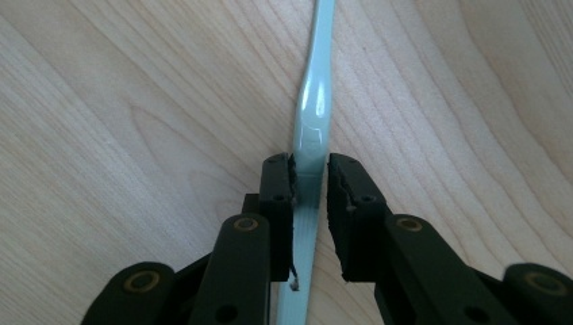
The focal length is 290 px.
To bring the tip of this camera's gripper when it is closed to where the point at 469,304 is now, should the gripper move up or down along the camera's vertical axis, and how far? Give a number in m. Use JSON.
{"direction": "down", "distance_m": 0.017}

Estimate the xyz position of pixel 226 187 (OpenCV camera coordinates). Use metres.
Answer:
(-0.025, 0.011, 0.126)

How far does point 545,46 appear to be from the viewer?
119 millimetres

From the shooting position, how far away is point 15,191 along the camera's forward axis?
118 millimetres

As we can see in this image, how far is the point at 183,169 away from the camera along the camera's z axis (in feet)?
0.399

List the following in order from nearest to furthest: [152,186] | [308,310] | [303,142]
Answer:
1. [303,142]
2. [152,186]
3. [308,310]

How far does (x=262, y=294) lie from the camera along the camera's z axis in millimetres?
52

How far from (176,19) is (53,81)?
0.052 metres

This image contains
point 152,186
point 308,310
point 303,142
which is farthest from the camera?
point 308,310

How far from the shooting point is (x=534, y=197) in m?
0.137

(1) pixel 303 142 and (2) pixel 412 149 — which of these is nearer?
(1) pixel 303 142

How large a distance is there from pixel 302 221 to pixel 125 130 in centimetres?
7.8

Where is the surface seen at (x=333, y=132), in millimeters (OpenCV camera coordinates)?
(19, -12, 120)

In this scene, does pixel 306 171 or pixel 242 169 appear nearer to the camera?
pixel 306 171

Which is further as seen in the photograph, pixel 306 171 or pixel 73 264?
pixel 73 264

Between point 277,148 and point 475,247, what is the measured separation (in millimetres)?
109

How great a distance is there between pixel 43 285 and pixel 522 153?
221 millimetres

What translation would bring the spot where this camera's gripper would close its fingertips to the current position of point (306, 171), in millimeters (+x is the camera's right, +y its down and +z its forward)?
(-2, -3, -11)

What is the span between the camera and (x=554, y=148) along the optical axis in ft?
0.429

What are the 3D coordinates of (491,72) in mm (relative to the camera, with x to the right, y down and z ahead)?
(84, -37, 120)

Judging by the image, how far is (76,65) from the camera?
0.108 m

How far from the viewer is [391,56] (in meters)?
0.116

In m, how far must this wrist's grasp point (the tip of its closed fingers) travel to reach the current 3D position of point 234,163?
0.033

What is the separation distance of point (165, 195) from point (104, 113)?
40mm

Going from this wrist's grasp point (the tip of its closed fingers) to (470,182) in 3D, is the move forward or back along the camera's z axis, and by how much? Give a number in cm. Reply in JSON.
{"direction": "forward", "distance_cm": 2.0}

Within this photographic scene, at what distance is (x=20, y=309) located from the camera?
130 millimetres

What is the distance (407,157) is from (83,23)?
13.6cm
